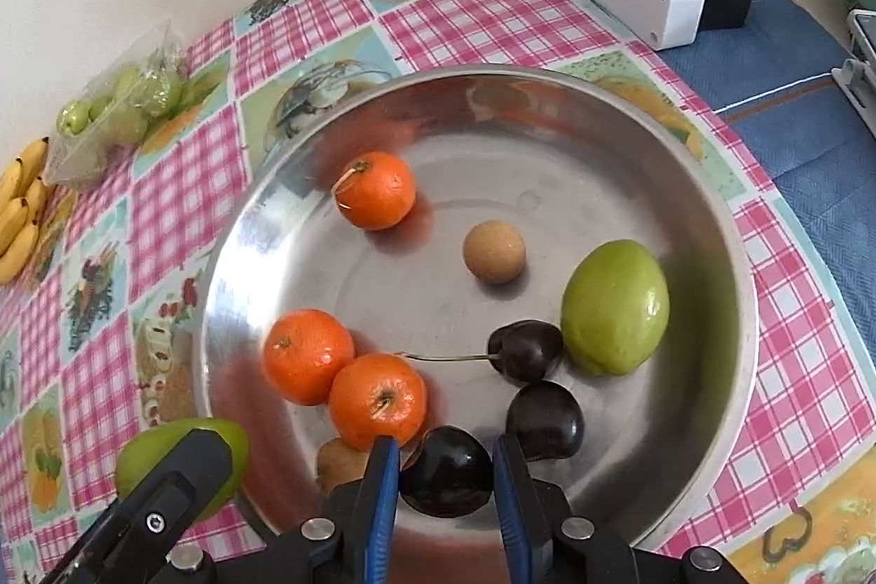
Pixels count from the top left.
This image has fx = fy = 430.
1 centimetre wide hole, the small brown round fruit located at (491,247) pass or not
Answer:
No
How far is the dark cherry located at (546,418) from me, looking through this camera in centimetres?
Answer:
14.3
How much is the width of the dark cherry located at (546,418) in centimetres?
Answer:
2.7
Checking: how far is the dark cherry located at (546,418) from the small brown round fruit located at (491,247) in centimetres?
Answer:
6.9
